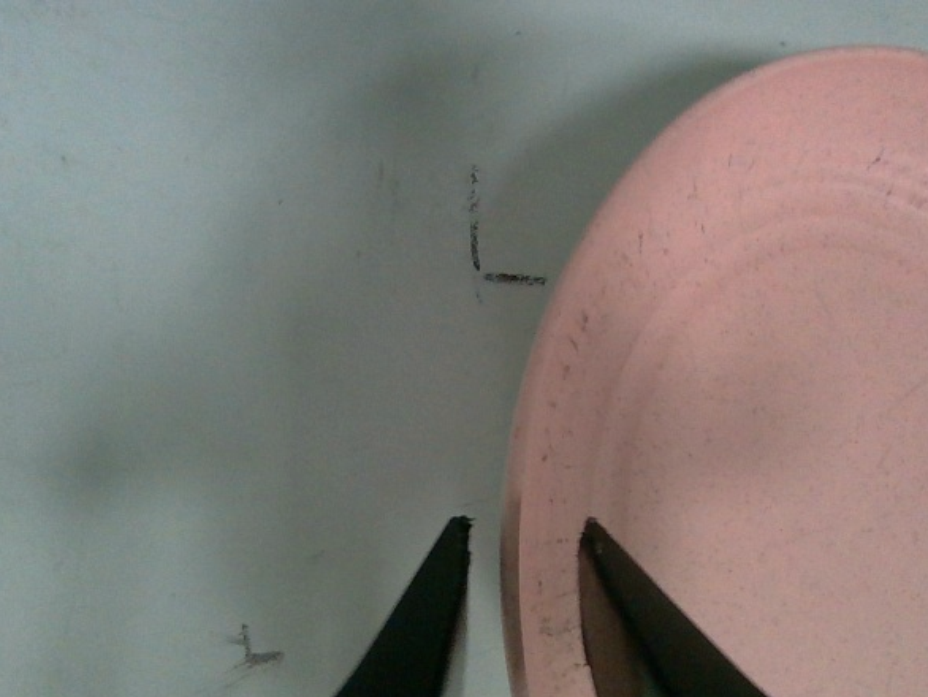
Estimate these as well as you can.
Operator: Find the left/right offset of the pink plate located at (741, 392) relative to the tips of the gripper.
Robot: Looks like 60 mm to the right.
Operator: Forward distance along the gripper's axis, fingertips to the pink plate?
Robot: That'd be 53 mm.
